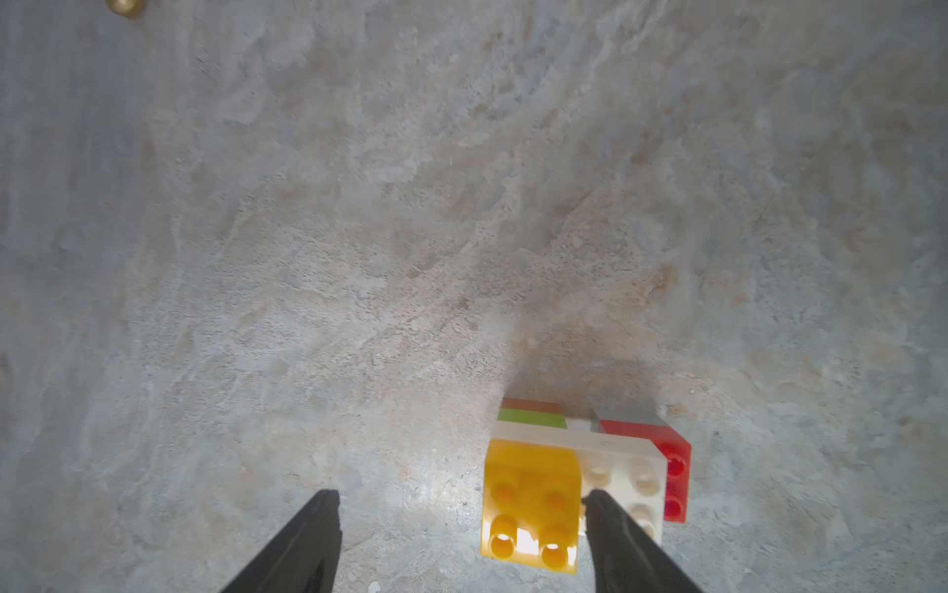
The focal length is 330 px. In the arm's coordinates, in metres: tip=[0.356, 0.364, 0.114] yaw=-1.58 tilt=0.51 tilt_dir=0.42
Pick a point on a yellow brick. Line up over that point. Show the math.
Yellow brick: at (529, 493)
Where the gripper would land: (479, 461)
Gap right in the picture ≈ 0.018 m
Gap up in the picture ≈ -0.008 m
Picture right, in the arm's axes = (cos(yaw), sin(yaw)) = (cos(-1.58), sin(-1.58)) = (-0.009, -1.000)
Picture up, in the arm's axes = (-sin(yaw), cos(yaw)) = (1.000, -0.009)
Move = gap right × picture right + gap up × picture up = 0.018 × (-0.009, -1.000) + (-0.008) × (1.000, -0.009) = (-0.008, -0.018) m
Target = tip + move = (0.356, 0.364) + (-0.008, -0.018) = (0.348, 0.346) m
Length of the move = √((-0.008)² + (-0.018)²) = 0.01970 m
Lined up before moving (within 0.02 m)? 0.01970 < 0.02, so yes
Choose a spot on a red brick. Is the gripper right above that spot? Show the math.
Red brick: at (675, 462)
Where the gripper would land: (479, 461)
Gap right in the picture ≈ 0.076 m
Gap up in the picture ≈ -0.006 m
Picture right, in the arm's axes = (cos(yaw), sin(yaw)) = (cos(-1.58), sin(-1.58)) = (-0.009, -1.000)
Picture up, in the arm's axes = (-sin(yaw), cos(yaw)) = (1.000, -0.009)
Move = gap right × picture right + gap up × picture up = 0.076 × (-0.009, -1.000) + (-0.006) × (1.000, -0.009) = (-0.007, -0.076) m
Target = tip + move = (0.356, 0.364) + (-0.007, -0.076) = (0.349, 0.288) m
Length of the move = √((-0.007)² + (-0.076)²) = 0.076 m
Lined up (within 0.02 m)? 0.076 ≥ 0.02, so no
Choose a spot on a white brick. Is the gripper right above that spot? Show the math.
White brick: at (629, 472)
Where the gripper would land: (479, 461)
Gap right in the picture ≈ 0.054 m
Gap up in the picture ≈ -0.004 m
Picture right, in the arm's axes = (cos(yaw), sin(yaw)) = (cos(-1.58), sin(-1.58)) = (-0.009, -1.000)
Picture up, in the arm's axes = (-sin(yaw), cos(yaw)) = (1.000, -0.009)
Move = gap right × picture right + gap up × picture up = 0.054 × (-0.009, -1.000) + (-0.004) × (1.000, -0.009) = (-0.004, -0.054) m
Target = tip + move = (0.356, 0.364) + (-0.004, -0.054) = (0.352, 0.310) m
Length of the move = √((-0.004)² + (-0.054)²) = 0.054 m
Lined up (within 0.02 m)? 0.054 ≥ 0.02, so no
